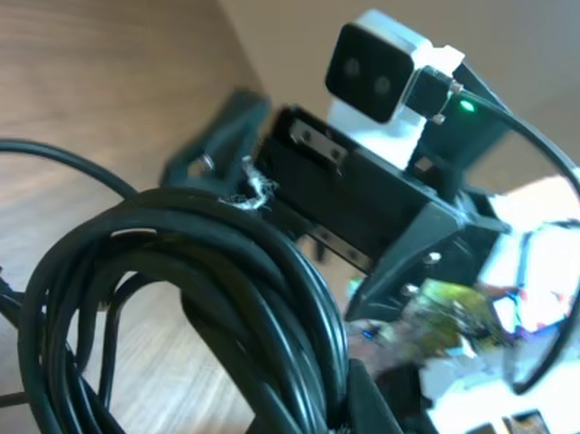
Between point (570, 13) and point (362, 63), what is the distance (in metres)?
0.802

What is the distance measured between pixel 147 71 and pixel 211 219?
0.528m

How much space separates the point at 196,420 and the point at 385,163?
11.75 inches

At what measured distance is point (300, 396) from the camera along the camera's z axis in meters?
0.073

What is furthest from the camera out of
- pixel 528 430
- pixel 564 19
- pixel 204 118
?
pixel 528 430

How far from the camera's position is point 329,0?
85.7cm

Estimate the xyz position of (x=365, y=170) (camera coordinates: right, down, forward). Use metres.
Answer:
(0.037, -0.023, 0.229)

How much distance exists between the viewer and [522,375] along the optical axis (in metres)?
0.435

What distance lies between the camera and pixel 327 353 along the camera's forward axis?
7.9 cm

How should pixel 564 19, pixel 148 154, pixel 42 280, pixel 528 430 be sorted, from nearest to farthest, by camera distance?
pixel 42 280 < pixel 148 154 < pixel 564 19 < pixel 528 430

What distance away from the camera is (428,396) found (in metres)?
0.459

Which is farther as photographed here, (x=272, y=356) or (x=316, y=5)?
(x=316, y=5)

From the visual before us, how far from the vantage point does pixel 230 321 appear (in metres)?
0.081

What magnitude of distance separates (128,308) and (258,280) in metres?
0.338

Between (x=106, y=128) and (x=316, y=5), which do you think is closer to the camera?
(x=106, y=128)

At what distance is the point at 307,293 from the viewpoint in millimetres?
82

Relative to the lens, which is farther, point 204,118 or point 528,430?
point 528,430

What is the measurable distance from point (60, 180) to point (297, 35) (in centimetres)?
62.7

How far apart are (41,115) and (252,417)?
1.112ft

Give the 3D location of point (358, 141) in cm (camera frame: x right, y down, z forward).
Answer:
(3.4, -3.7, 23.1)

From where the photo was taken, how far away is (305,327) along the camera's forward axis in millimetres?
82

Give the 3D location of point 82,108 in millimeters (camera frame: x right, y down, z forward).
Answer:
(-187, -98, 440)

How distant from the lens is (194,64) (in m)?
0.688
